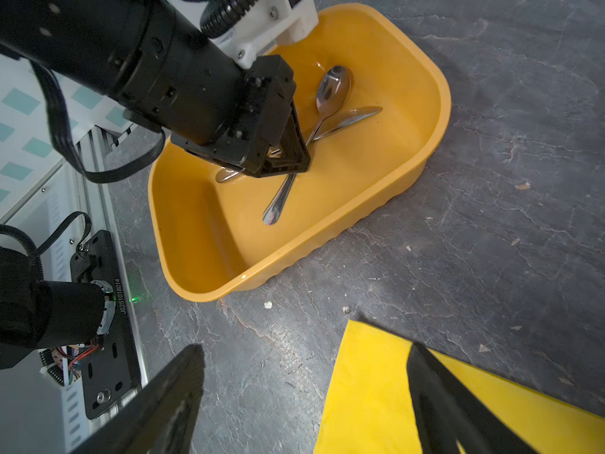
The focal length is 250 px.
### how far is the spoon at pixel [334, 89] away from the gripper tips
234 mm

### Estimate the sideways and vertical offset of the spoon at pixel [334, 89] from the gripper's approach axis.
33 mm right, 80 mm up

